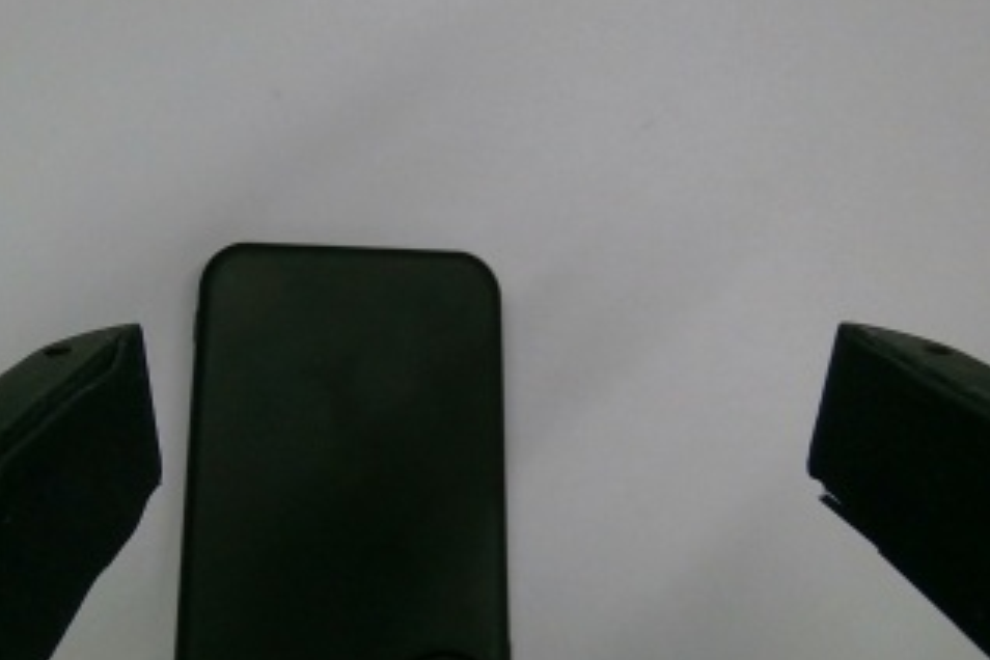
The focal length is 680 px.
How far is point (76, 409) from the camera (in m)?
0.067
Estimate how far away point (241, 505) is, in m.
0.160
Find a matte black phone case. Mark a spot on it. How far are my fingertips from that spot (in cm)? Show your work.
Where the fingertips would meet: at (502, 361), depth ≈ 11.2 cm
Matte black phone case: at (344, 561), depth ≈ 16.1 cm
Ahead = object depth − fingertip depth = 16.1 − 11.2 = 4.9 cm
Right of the fingertips ≈ -3.3 cm
Down from the fingertips ≈ 4.9 cm
Straight-line distance = √(ahead² + right² + down²) = √(4.9² + (-3.3)² + 4.9²) = 7.7 cm
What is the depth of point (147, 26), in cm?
19.1
